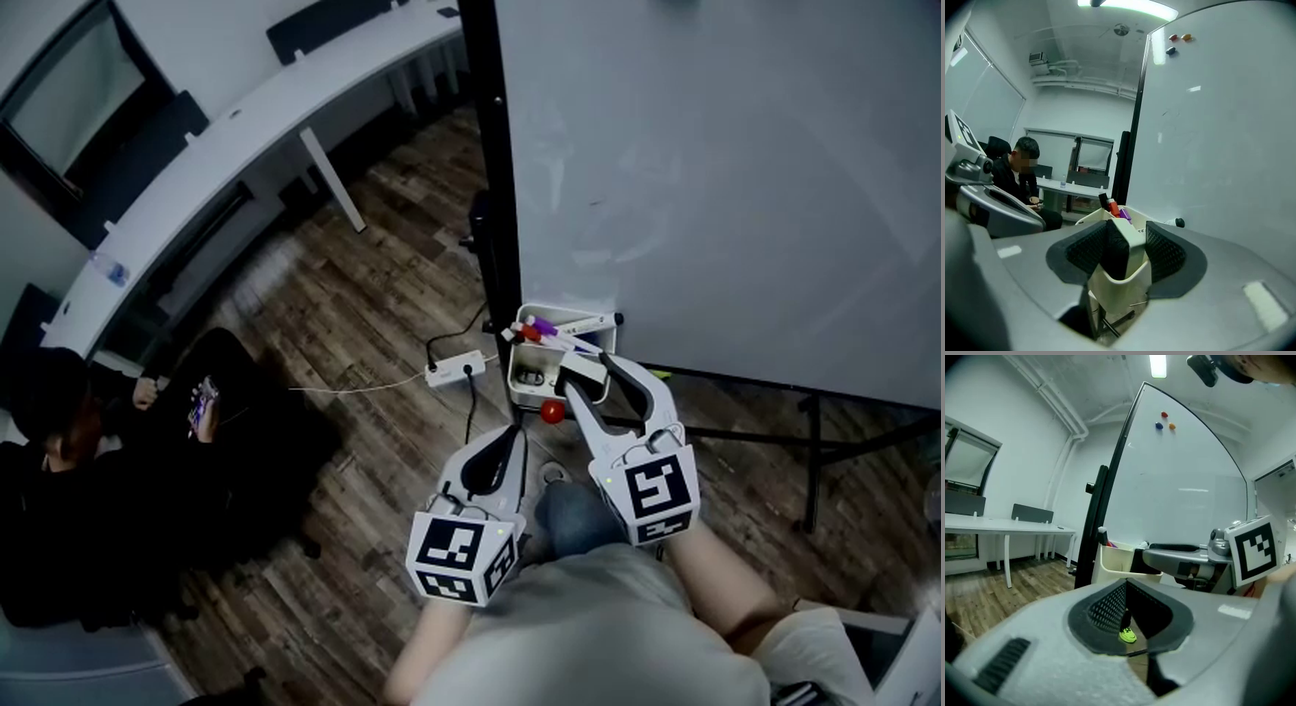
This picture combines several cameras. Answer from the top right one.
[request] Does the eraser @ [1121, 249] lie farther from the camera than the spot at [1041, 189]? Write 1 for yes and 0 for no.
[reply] 0
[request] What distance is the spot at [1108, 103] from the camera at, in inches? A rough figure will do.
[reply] 77 inches
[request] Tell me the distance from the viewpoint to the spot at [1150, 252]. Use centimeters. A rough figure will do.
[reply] 8 centimeters
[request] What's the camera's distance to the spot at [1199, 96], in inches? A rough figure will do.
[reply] 4 inches
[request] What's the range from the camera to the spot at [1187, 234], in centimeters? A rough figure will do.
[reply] 6 centimeters
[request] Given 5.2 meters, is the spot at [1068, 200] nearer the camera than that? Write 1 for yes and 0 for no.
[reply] 1
